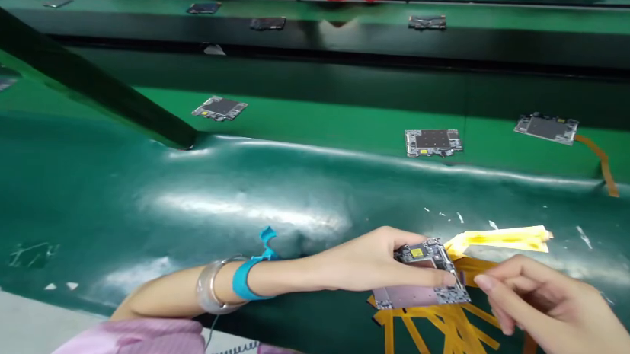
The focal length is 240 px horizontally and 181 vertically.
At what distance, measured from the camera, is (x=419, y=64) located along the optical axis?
0.46m

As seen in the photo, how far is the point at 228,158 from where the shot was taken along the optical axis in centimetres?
45.0

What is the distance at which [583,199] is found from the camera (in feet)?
0.89

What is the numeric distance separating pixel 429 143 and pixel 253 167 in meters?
0.30

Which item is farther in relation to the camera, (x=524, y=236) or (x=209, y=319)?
(x=209, y=319)

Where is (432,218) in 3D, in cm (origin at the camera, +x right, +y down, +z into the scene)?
(16.8, 7.9, 32.1)

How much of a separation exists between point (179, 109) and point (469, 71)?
24.37 inches

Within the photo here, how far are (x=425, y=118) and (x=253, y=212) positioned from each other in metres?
0.36

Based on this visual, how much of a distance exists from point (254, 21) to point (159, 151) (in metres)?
0.53

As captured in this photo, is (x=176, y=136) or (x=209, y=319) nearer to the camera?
(x=209, y=319)

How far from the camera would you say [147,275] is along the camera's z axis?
16.45 inches

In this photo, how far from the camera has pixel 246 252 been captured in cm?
38.7

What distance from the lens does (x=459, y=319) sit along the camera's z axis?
275mm

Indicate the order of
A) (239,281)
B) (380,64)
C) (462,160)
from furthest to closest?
(380,64) > (462,160) > (239,281)

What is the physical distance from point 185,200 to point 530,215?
52.6 cm

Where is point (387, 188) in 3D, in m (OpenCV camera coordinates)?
(0.112, 0.023, 0.351)

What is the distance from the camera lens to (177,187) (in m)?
0.46

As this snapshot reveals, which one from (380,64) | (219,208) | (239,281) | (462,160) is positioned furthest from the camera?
(380,64)

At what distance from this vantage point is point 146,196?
18.72 inches

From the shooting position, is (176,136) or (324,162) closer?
(324,162)

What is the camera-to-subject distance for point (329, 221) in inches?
14.03

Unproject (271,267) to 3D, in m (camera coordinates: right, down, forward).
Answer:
(-0.036, 0.112, 0.250)

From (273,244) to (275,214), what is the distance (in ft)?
0.18
